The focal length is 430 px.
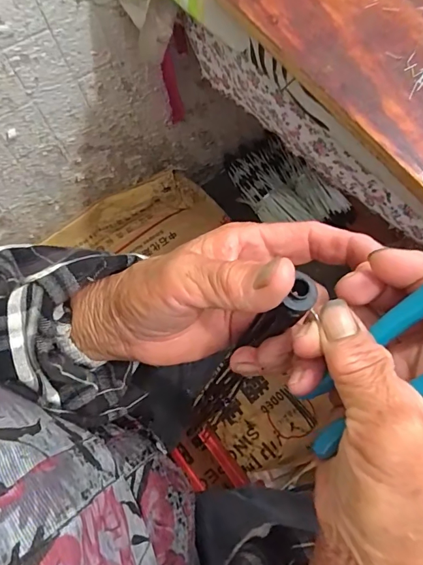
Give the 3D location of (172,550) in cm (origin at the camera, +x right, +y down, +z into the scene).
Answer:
(-2.5, 17.5, 29.2)

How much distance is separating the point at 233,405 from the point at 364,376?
0.799m

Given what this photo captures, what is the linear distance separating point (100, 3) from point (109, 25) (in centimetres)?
3.7

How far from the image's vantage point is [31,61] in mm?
629

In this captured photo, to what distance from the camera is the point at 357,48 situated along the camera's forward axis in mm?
351

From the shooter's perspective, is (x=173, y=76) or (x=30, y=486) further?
(x=173, y=76)

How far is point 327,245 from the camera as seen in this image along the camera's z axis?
0.220 m

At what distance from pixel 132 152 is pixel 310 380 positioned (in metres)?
0.797

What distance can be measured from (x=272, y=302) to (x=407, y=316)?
59 mm

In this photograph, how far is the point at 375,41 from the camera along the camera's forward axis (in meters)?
0.351

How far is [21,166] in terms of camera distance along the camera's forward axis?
77.0cm

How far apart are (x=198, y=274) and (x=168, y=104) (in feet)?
2.406

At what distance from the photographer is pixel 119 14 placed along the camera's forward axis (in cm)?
64.3

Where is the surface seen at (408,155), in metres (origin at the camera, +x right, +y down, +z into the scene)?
(0.150, -0.096, 0.312)

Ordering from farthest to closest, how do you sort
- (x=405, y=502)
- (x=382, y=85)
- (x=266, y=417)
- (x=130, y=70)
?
1. (x=266, y=417)
2. (x=130, y=70)
3. (x=382, y=85)
4. (x=405, y=502)

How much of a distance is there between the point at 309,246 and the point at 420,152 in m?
0.162

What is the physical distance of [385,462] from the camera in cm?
14.5

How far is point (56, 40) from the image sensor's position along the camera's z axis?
621 mm

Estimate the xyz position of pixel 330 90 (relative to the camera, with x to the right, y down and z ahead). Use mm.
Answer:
(99, -159, 340)

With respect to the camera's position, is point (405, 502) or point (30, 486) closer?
point (405, 502)

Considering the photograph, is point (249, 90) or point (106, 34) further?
point (106, 34)

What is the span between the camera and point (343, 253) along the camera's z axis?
218mm

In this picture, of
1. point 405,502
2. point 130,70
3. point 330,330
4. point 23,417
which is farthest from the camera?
point 130,70
